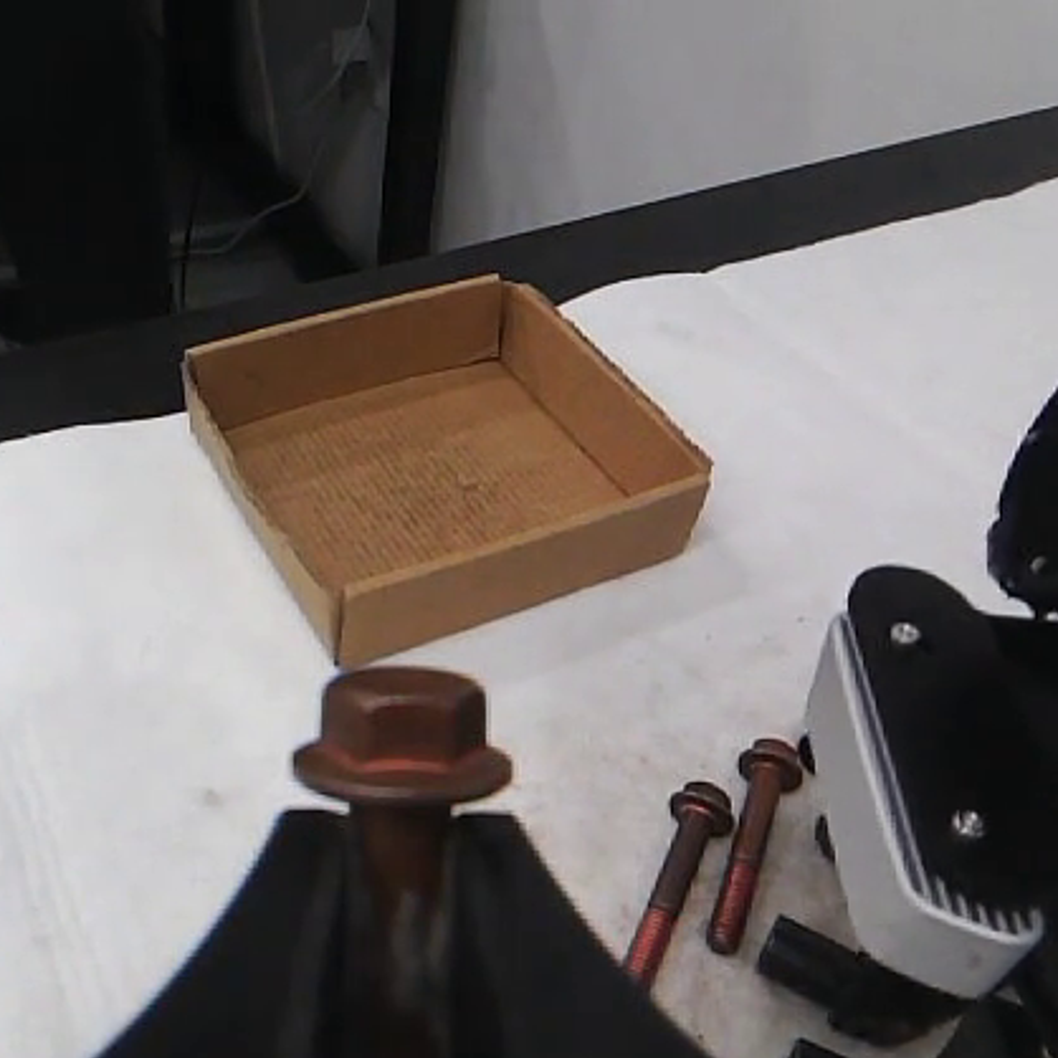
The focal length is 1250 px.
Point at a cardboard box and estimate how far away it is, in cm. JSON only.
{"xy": [510, 578], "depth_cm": 44.3}
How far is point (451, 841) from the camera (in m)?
0.109
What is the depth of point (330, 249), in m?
1.862
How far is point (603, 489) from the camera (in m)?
0.513
